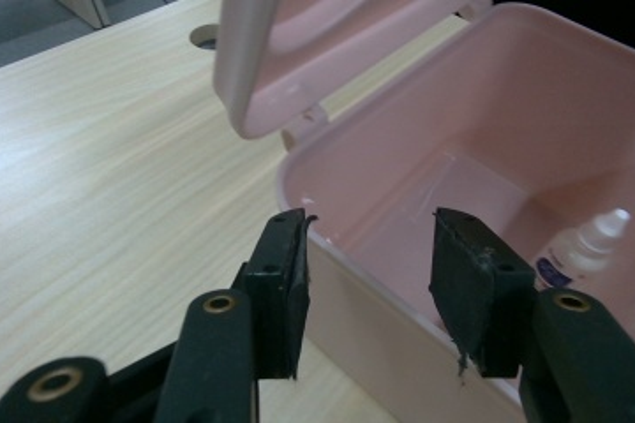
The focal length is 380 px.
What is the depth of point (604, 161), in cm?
24.9
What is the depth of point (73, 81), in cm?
34.1
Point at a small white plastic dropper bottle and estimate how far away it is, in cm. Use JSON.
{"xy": [572, 258], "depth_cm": 22.7}
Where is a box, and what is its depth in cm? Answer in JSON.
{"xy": [538, 127], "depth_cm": 26.7}
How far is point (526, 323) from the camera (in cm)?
7.3
